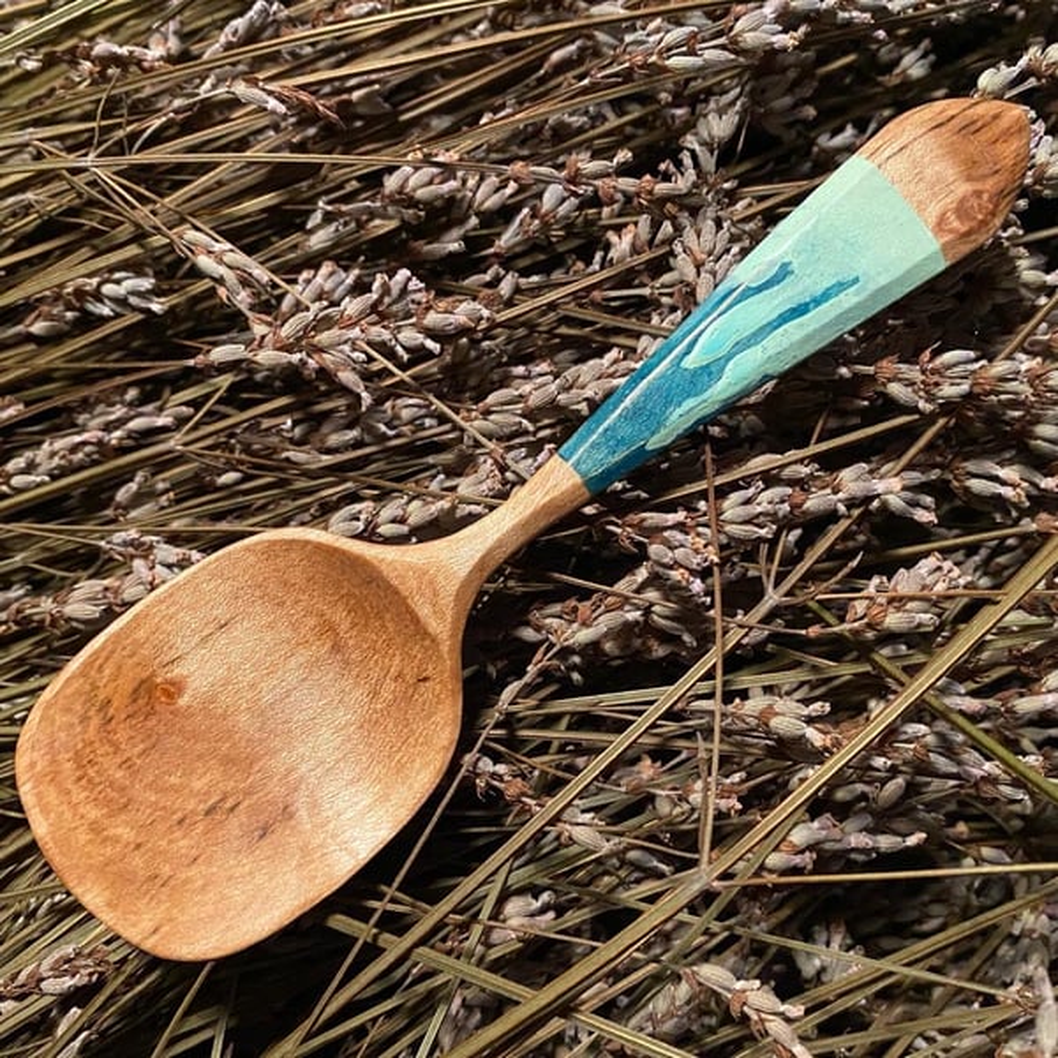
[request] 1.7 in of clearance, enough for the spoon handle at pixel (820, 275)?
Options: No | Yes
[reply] Yes
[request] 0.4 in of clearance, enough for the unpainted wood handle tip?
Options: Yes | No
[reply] No
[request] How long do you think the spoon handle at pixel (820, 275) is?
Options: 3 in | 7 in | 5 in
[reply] 3 in
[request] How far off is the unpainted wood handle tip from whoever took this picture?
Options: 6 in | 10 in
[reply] 10 in
